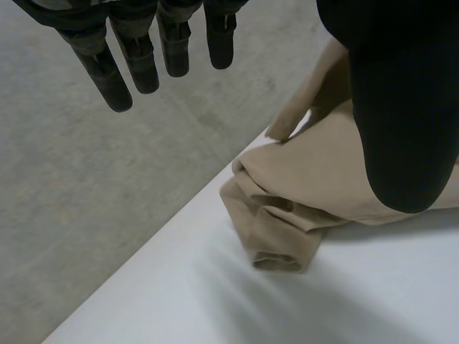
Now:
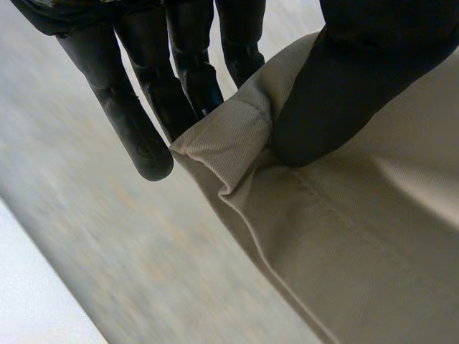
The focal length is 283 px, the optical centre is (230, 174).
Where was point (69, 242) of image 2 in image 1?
out of view
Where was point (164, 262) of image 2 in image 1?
out of view
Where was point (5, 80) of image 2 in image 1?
out of view
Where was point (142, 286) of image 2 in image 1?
out of view
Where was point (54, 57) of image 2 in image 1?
out of view
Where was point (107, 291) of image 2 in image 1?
out of view
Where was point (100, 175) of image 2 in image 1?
out of view
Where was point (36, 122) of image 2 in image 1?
out of view
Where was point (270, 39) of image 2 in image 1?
out of view
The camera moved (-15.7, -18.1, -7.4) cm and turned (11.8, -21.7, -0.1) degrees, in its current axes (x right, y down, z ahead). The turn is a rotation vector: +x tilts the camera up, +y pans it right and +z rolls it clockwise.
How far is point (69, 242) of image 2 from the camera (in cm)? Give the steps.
In image 1: out of view, so can't triangulate
Depth by eye: about 66.8 cm
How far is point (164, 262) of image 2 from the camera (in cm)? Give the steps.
In image 1: out of view, so can't triangulate
Depth by eye: about 65.9 cm
